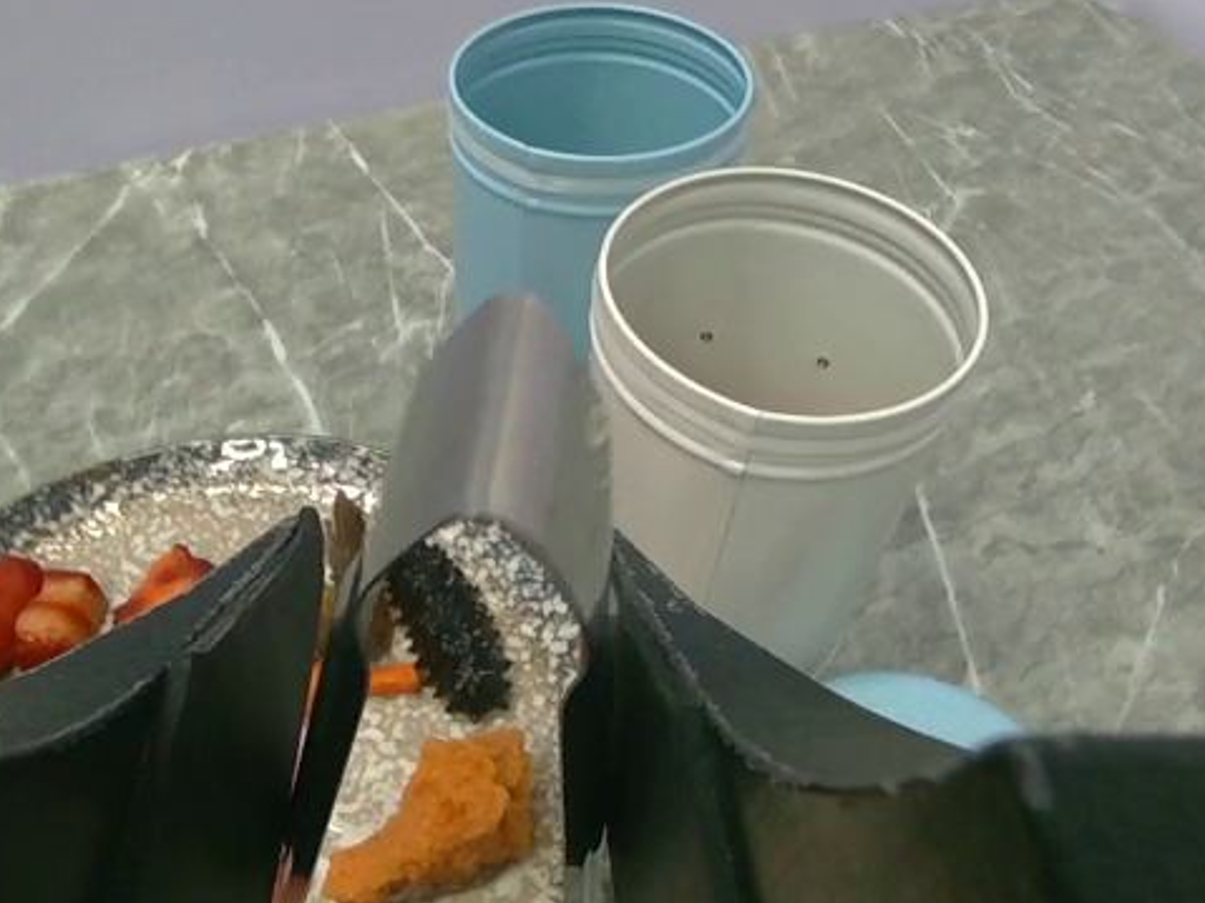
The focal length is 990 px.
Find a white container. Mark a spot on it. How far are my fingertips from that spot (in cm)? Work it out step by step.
Where the fingertips would meet: at (450, 543), depth ≈ 14.9 cm
White container: at (786, 325), depth ≈ 33.8 cm
Forward = object depth - fingertip depth = 33.8 - 14.9 = 18.9 cm
Right of the fingertips ≈ 10.8 cm
Down from the fingertips ≈ -5.2 cm
Distance = √(forward² + right² + down²) = √(18.9² + 10.8² + (-5.2)²) = 22.4 cm
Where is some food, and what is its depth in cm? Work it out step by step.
Location: (461, 823)
Edges: (413, 773), (446, 890)
Size in pixels = √((446 - 413)² + (890 - 773)²) = 122 px
Actual size ≈ 3.5 cm
Distance from the camera = focal length · actual size / size in pixels = 990 · 3.5 / 122 = 28.4 cm
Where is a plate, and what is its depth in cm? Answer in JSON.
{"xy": [205, 494], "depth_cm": 39.4}
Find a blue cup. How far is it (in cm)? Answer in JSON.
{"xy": [579, 104], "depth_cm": 39.4}
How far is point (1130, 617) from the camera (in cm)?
37.0
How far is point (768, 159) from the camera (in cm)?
57.3
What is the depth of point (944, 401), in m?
0.242
